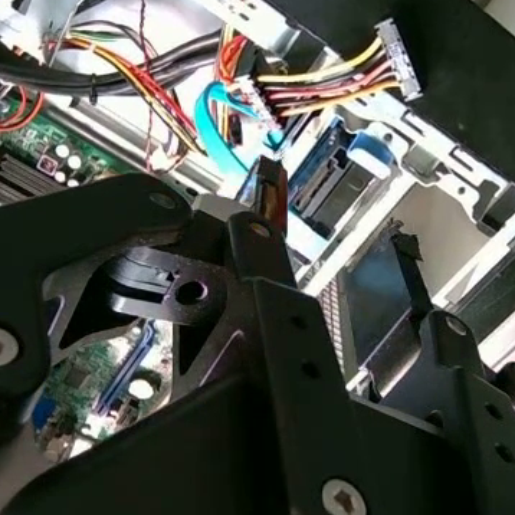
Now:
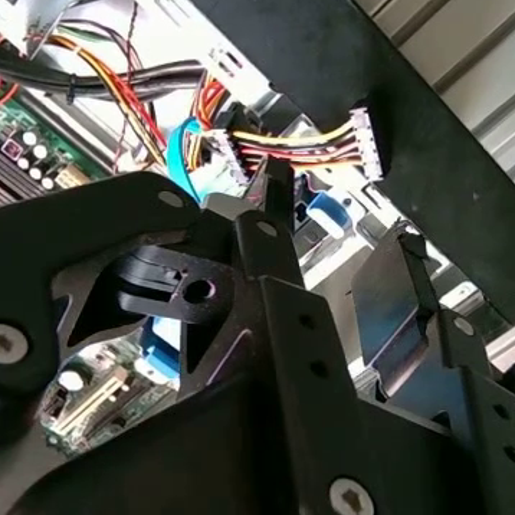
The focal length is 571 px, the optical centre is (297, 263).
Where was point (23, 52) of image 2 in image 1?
[42, 61]
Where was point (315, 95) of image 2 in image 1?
[337, 20]
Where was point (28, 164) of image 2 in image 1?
[64, 177]
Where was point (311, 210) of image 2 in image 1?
[352, 152]
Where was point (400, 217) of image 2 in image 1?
[447, 141]
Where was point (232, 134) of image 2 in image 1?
[256, 79]
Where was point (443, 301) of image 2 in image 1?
[508, 227]
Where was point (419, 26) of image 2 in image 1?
out of view
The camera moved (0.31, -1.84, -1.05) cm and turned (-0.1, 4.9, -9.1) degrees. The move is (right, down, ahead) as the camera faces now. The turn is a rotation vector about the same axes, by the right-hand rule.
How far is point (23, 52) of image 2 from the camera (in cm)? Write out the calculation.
Same point in image 1: (42, 61)
Lens distortion: small
Without the rotation = (42, 61) rotated by (0.1, -4.9, 9.1) degrees = (18, 8)
Shift in y = 8 − 52 = -44 px
Pixels from centre = 8 − 263 = -255 px
Depth = (focal length × move down − pixels from centre × move ahead) / shift = (571 × (-1.84) − (-255) × (-1.05)) / (-44) = (-1050.64 − 267.75) / (-44) = -1318.39 / (-44) = 30.0 cm
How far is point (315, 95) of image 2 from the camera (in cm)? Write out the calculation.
Same point in image 1: (337, 20)
Lens distortion: small
Without the rotation = (337, 20) rotated by (0.1, -4.9, 9.1) degrees = (326, 26)
Shift in y = 26 − 95 = -69 px
Pixels from centre = 26 − 263 = -237 px
Depth = (focal length × move down − pixels from centre × move ahead) / shift = (571 × (-1.84) − (-237) × (-1.05)) / (-69) = (-1050.64 − 248.85) / (-69) = -1299.49 / (-69) = 18.8 cm
